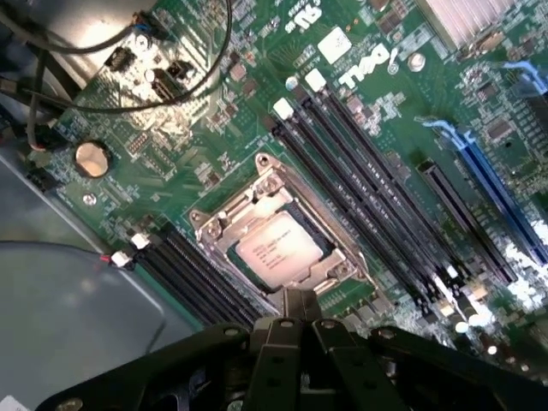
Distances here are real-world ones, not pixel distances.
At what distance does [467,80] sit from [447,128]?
30 millimetres

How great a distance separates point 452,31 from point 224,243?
159 millimetres

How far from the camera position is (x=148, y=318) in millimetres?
218

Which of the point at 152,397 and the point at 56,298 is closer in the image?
the point at 152,397

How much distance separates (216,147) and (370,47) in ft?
0.32

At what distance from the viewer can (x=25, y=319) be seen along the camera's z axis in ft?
0.54

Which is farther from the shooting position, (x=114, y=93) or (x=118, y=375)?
(x=114, y=93)

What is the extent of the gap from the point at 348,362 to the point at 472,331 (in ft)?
0.59

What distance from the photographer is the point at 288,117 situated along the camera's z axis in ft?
0.55

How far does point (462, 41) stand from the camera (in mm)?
151

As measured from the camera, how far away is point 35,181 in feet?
0.66

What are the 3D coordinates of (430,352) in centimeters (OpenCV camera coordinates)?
(4.4, 4.0, 9.3)

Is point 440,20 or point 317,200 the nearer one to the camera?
point 440,20

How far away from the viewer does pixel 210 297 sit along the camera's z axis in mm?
227

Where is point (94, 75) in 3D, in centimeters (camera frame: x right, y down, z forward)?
(-9.9, -7.4, 18.5)

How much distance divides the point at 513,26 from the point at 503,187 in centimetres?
7.7

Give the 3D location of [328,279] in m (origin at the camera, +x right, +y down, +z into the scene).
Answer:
(0.034, 0.043, 0.209)

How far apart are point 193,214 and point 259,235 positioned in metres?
0.04

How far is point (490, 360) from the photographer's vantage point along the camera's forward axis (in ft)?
0.71

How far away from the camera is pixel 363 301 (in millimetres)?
217

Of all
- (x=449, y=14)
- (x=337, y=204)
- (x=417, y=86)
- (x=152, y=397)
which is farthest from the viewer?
(x=337, y=204)

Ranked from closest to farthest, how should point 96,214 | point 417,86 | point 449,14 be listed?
point 449,14, point 417,86, point 96,214

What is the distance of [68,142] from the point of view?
0.20 m
